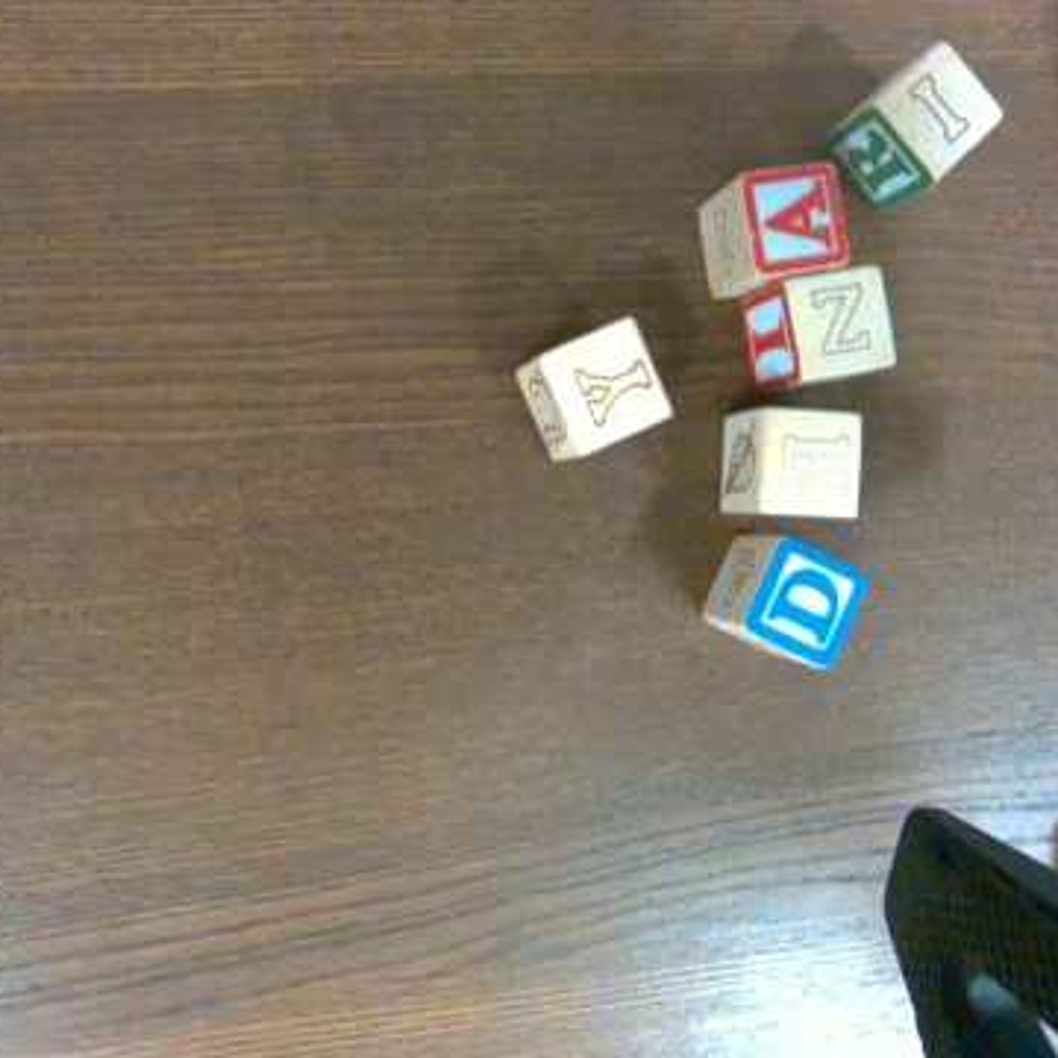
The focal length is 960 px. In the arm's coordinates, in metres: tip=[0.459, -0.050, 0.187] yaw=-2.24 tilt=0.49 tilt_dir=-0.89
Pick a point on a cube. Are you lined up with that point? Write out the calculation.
Cube: at (906, 136)
Where the gripper would land: (350, 653)
Gap right in the picture ≈ 0.159 m
Gap up in the picture ≈ 0.155 m
Picture right, in the arm's axes = (cos(yaw), sin(yaw)) = (cos(-2.24), sin(-2.24)) = (-0.620, -0.784)
Picture up, in the arm's axes = (-sin(yaw), cos(yaw)) = (0.784, -0.620)
Move = gap right * picture right + gap up * picture up = 0.159 * (-0.620, -0.784) + 0.155 * (0.784, -0.620) = (0.023, -0.221) m
New position = tip + move = (0.459, -0.050) + (0.023, -0.221) = (0.482, -0.271) m
Length of the move = sqrt(0.023^2 + (-0.221)^2) = 0.222 m
Lined up (within 0.02 m)? 0.222 >= 0.02, so no
